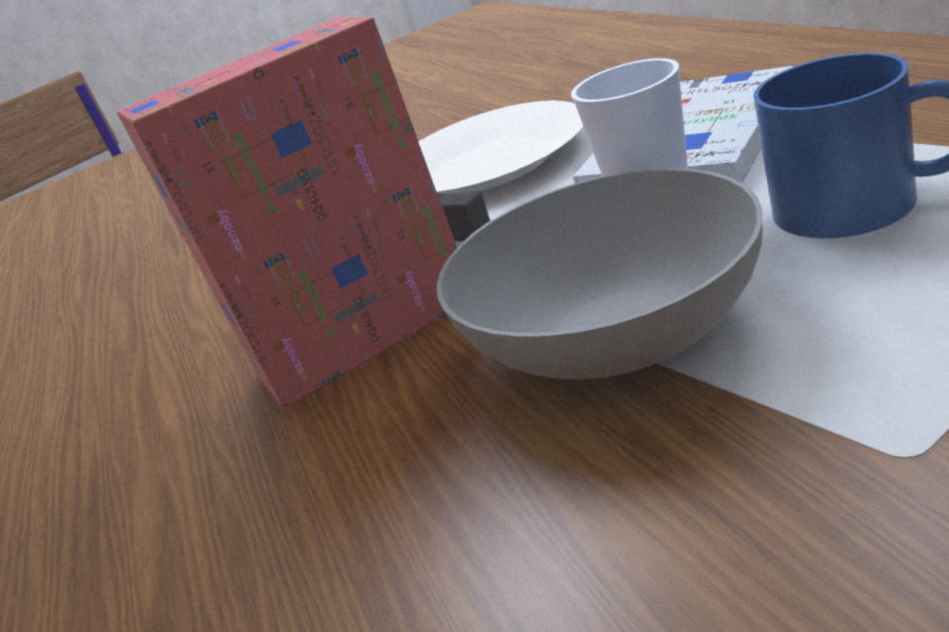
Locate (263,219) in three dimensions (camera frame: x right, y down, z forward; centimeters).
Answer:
(-12.9, -5.9, 52.3)

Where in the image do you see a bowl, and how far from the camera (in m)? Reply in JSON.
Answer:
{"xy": [605, 272], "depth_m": 0.566}

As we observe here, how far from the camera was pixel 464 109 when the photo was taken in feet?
3.448

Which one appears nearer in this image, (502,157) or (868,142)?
(868,142)

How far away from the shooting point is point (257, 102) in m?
0.501

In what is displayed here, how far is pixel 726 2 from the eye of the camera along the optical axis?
2759 millimetres

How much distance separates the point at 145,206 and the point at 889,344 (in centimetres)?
96.4

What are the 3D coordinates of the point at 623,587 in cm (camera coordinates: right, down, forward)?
(6.2, 11.3, 35.6)

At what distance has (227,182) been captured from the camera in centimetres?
50.6

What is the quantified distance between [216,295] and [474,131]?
423 mm

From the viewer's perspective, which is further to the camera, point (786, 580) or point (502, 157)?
point (502, 157)

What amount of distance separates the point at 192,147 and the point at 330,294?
128 mm

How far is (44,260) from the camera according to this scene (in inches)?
41.85

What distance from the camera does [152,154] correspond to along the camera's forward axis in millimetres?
481

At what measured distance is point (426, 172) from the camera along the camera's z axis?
568 millimetres

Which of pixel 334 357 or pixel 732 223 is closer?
pixel 732 223

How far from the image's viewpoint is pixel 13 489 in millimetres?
590

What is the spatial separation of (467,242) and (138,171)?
0.954 metres

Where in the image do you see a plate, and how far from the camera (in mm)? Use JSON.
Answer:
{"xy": [497, 145], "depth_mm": 877}
